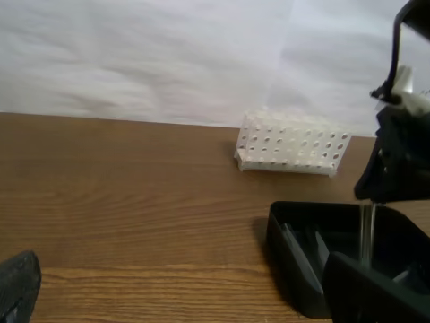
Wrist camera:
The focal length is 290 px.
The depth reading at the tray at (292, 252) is 11.7 inches.
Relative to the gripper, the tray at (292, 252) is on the right.
